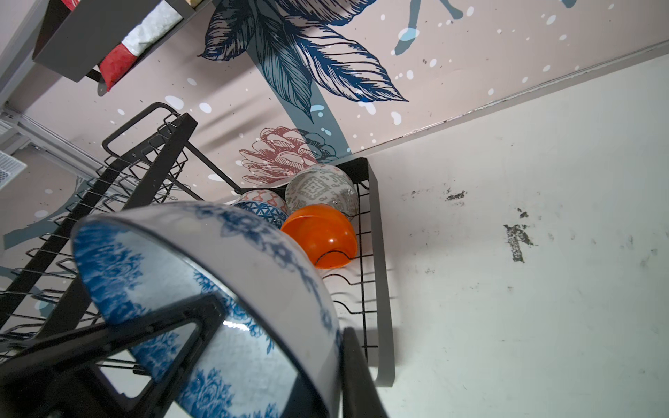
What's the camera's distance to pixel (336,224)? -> Approximately 31.4cm.
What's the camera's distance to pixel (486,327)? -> Approximately 25.3cm.
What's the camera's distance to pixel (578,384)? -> Approximately 20.4cm.
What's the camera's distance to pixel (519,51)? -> Approximately 36.8cm.
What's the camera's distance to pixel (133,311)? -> Approximately 11.6cm.
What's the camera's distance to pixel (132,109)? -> Approximately 50.3cm.
